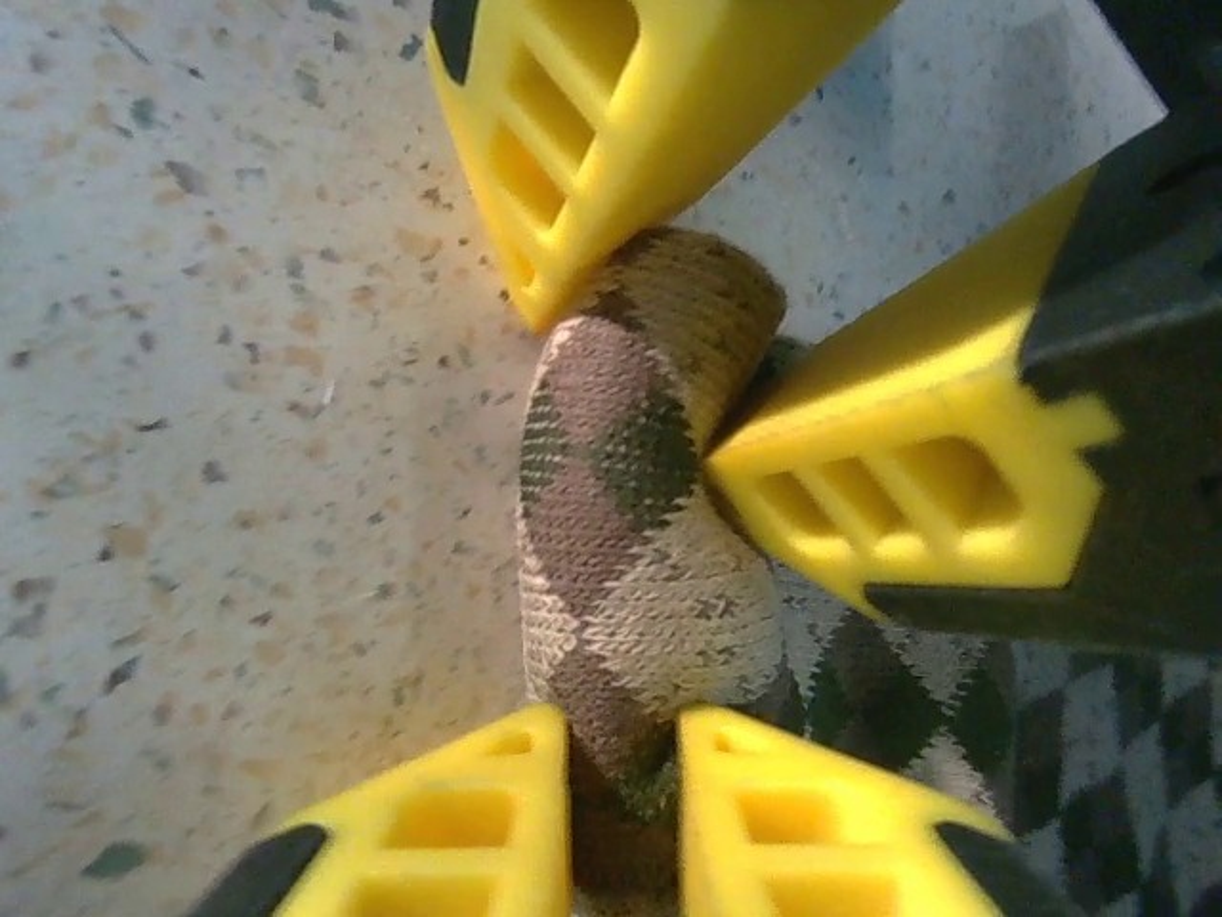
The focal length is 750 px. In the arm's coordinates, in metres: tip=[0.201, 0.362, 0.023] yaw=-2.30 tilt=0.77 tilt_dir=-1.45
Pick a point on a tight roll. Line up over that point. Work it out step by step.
Tight roll: pixel (638, 497)
Going straight down, the gripper lands at: (625, 744)
Gap right in the picture ≈ -0.004 m
Gap up in the picture ≈ 0.030 m
Picture right, in the arm's axes = (cos(yaw), sin(yaw)) = (cos(-2.30), sin(-2.30)) = (-0.666, -0.746)
Picture up, in the arm's axes = (-sin(yaw), cos(yaw)) = (0.746, -0.666)
Move = gap right × picture right + gap up × picture up = -0.004 × (-0.666, -0.746) + 0.030 × (0.746, -0.666) = (0.025, -0.017) m
Target = tip + move = (0.201, 0.362) + (0.025, -0.017) = (0.226, 0.345) m
Distance to move = √(0.025² + (-0.017)²) = 0.030 m
Already lined up (within 0.02 m)? 0.030 ≥ 0.02, so no
